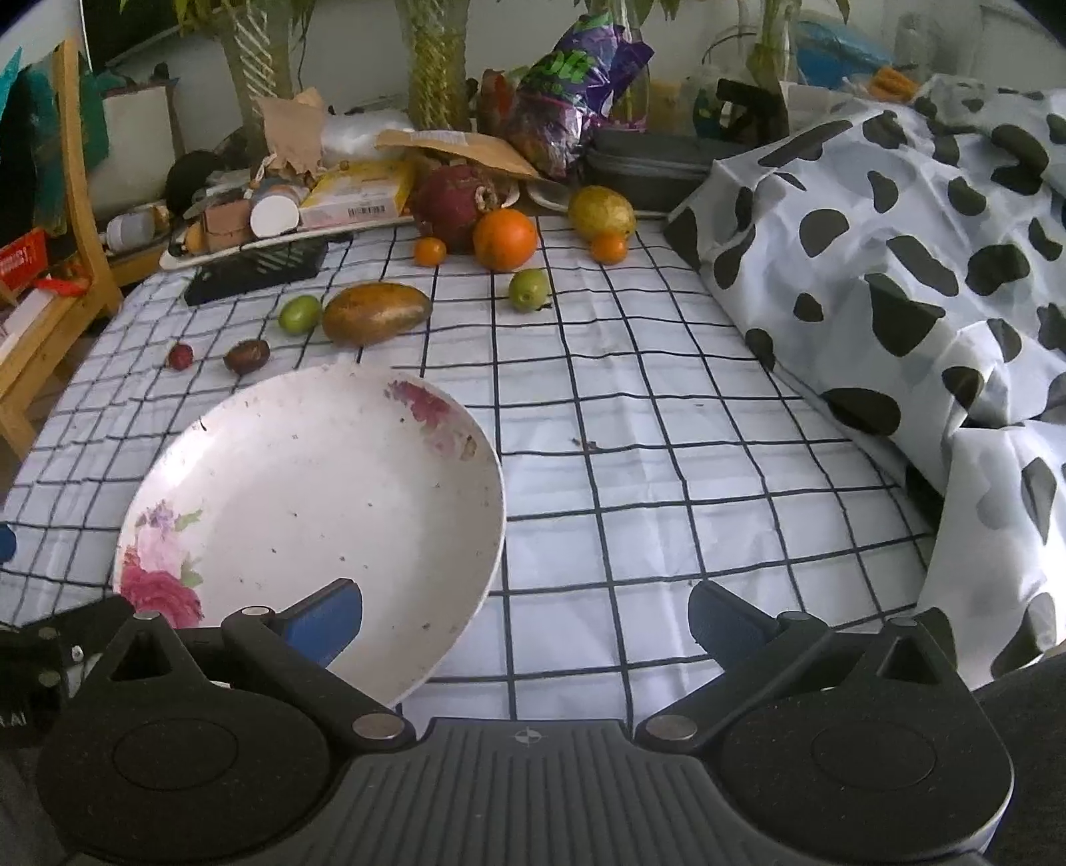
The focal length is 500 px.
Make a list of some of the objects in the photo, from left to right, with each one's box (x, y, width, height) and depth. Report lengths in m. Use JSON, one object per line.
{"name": "white floral plate", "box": [114, 359, 391, 346], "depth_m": 0.249}
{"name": "small red berry", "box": [167, 342, 27, 29], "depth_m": 0.319}
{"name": "green lime", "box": [278, 295, 44, 41], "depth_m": 0.334}
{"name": "yellow box", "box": [300, 160, 116, 69], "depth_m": 0.446}
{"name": "brown yellow mango", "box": [322, 282, 110, 65], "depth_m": 0.308}
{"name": "orange fruit", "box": [414, 237, 33, 30], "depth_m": 0.388}
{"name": "orange fruit", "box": [474, 209, 64, 63], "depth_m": 0.362}
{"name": "purple snack bag", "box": [504, 12, 150, 169], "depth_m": 0.426}
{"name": "green lime", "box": [508, 269, 43, 43], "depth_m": 0.339}
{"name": "orange fruit", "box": [590, 232, 38, 33], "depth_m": 0.389}

